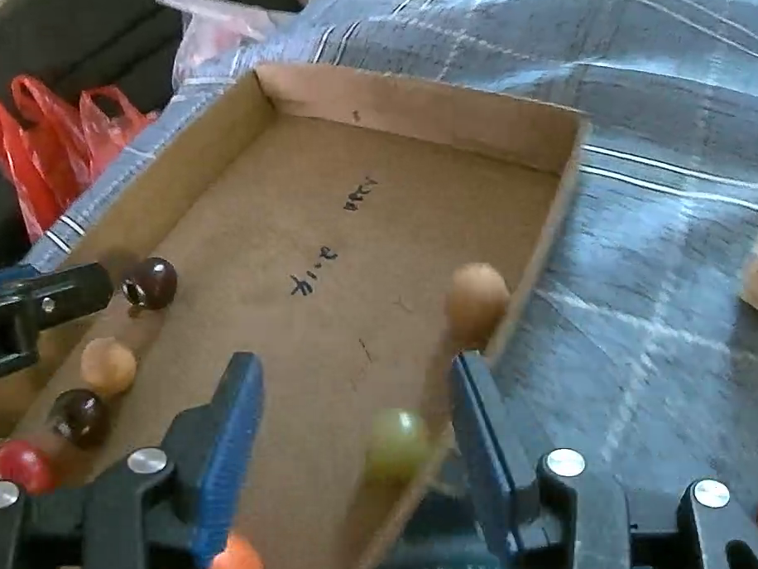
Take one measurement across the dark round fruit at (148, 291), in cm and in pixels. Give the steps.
Real size ≈ 2.5 cm
Opposite edges: (148, 257), (148, 310)
Size in pixels = 310 - 257 = 53 px
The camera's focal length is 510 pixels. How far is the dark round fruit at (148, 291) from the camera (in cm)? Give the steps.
Distance from the camera = focal length × real size / size in pixels = 510 × 2.5 / 53 = 24.1 cm
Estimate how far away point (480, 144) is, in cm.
23.3
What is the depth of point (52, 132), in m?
0.823
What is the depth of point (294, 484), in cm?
16.5
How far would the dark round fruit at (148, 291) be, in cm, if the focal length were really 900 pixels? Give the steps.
Distance from the camera = focal length × real size / size in pixels = 900 × 2.5 / 53 = 42.5 cm
